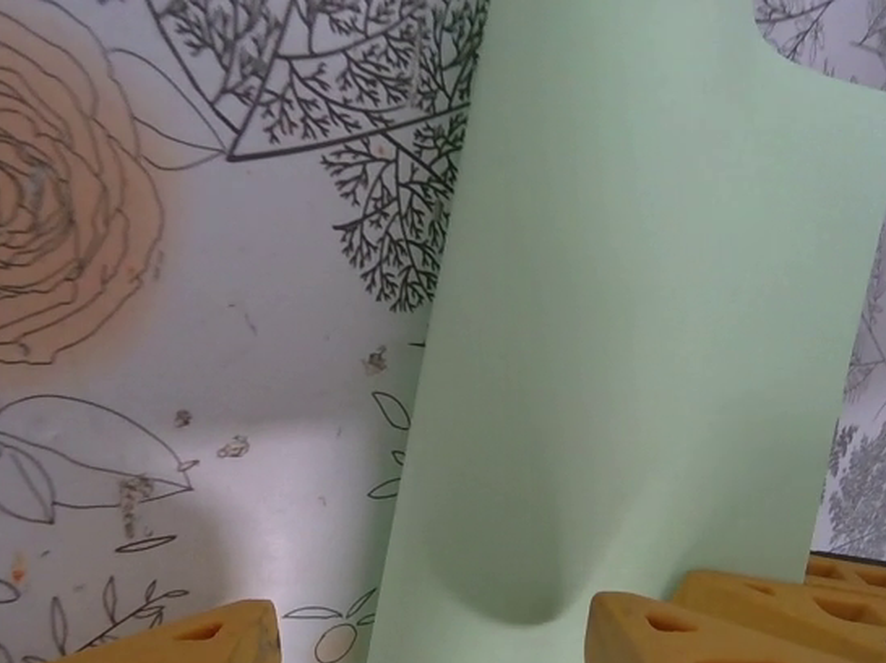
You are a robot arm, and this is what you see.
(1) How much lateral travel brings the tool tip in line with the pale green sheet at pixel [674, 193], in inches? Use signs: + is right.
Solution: +1.5
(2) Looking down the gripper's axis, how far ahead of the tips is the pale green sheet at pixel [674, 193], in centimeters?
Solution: 3.6
